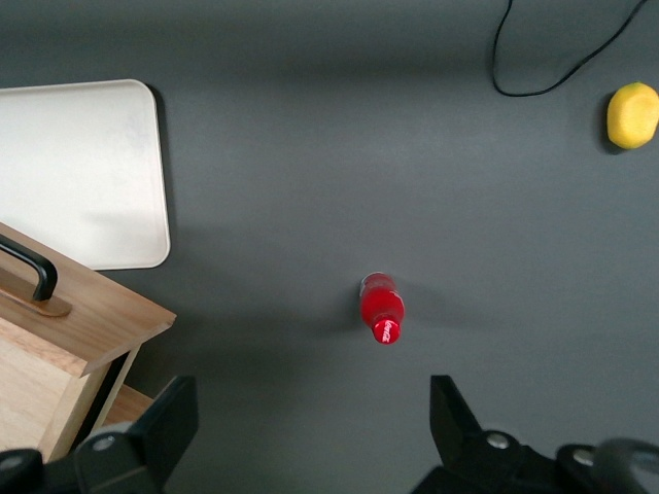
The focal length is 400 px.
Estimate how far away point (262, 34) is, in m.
0.557
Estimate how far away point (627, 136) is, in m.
0.521
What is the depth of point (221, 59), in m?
0.563
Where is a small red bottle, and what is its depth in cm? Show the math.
Position in the image: (381, 306)
Edges: (359, 308), (405, 308)
Span in pixels = 405 - 359 = 46 px
Actual span ≈ 5.5 cm
Depth = focal length × actual span / span in pixels = 400 × 5.5 / 46 = 47.8 cm
